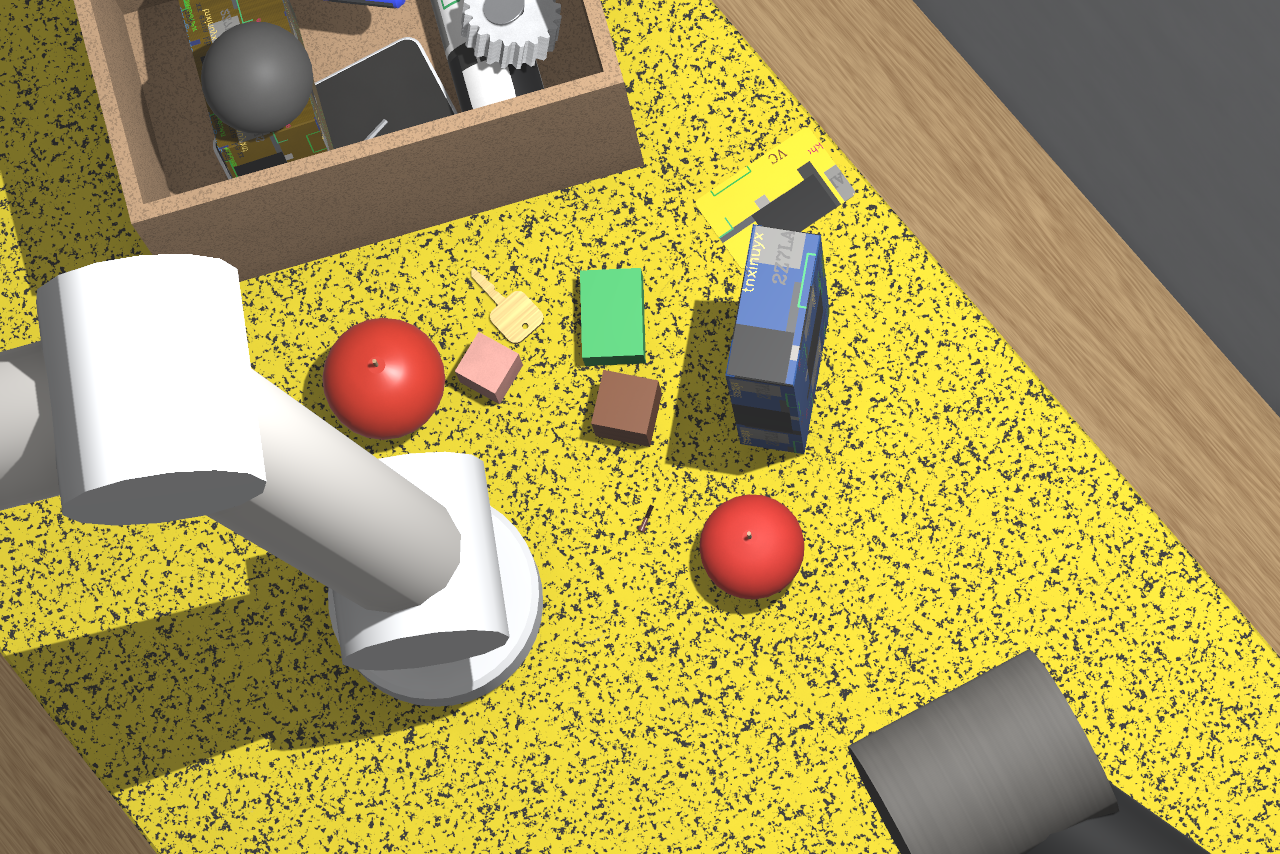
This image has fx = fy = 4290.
depth from camera for the cube at (626, 408)
Measure in metres. Roughly is fine. Reply in plain English.
Roughly 2.6 m.
